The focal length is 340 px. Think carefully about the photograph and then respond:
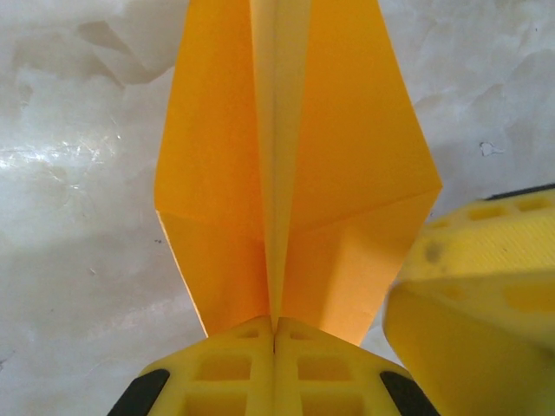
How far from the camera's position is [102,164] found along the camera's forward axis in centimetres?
11.6

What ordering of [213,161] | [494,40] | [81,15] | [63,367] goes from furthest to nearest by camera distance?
[494,40] > [63,367] > [81,15] > [213,161]

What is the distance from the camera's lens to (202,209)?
0.079 m

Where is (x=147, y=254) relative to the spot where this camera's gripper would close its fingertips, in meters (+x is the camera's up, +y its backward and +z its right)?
(0.018, -0.034, -0.047)

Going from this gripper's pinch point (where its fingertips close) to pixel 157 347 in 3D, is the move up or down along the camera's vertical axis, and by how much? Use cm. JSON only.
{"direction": "down", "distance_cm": 2.1}

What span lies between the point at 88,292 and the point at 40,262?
0.063 feet

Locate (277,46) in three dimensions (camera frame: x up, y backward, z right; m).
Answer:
(0.036, -0.074, 0.001)

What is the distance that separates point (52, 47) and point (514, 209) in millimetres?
149

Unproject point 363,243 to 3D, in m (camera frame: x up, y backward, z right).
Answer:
(-0.009, -0.092, 0.025)

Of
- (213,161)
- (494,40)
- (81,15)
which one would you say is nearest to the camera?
(213,161)

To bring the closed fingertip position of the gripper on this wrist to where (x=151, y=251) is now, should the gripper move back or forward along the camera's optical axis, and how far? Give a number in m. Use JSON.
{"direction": "forward", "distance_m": 0.034}

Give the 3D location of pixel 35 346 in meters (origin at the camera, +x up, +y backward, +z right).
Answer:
(-0.049, -0.122, -0.086)

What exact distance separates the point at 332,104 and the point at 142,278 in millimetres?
94

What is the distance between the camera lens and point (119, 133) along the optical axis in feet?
0.378

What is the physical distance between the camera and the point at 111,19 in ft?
0.351

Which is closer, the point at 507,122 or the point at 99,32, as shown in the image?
the point at 99,32

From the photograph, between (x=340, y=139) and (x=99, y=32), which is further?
(x=99, y=32)

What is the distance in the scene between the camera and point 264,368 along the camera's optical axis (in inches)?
2.56

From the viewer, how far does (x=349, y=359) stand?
0.069 metres

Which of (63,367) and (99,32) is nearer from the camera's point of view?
(99,32)

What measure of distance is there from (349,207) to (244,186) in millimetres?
28

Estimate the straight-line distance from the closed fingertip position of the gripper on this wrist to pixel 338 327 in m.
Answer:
0.021

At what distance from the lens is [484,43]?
0.507 feet

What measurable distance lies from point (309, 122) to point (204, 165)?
0.027 metres

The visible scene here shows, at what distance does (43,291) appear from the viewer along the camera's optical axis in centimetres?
11.9

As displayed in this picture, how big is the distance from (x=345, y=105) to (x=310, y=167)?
17 millimetres

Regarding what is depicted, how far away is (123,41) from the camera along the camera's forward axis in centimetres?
11.0
